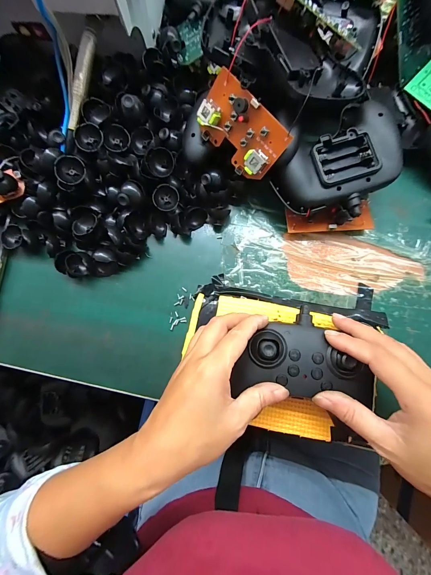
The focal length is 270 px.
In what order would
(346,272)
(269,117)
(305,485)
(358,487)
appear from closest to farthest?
1. (269,117)
2. (346,272)
3. (305,485)
4. (358,487)

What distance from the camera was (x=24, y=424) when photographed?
71.5cm

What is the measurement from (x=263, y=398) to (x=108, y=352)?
178mm

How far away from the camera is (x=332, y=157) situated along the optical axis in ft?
0.869

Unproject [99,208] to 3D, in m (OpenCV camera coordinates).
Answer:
(-0.130, -0.088, 0.298)

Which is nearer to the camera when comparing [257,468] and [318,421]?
[318,421]

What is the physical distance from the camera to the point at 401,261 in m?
0.295

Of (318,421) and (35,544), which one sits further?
(318,421)

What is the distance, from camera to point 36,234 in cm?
30.9

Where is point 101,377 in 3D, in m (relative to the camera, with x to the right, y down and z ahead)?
(-0.124, 0.098, 0.291)

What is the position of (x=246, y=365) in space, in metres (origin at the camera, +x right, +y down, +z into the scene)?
(0.029, 0.073, 0.249)

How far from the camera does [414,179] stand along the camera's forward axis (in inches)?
12.33

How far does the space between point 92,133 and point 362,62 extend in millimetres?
289

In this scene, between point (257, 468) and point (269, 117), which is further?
point (257, 468)

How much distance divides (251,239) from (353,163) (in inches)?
4.87

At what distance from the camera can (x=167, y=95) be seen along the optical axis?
0.299m

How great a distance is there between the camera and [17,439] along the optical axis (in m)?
0.716

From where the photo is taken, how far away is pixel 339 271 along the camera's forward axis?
29.7 centimetres

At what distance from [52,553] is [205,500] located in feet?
0.626

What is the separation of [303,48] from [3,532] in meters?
0.463

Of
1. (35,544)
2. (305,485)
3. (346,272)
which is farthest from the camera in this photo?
(305,485)

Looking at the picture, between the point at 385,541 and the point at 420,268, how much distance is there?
3.664 feet

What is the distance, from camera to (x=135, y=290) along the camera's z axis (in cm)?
30.7
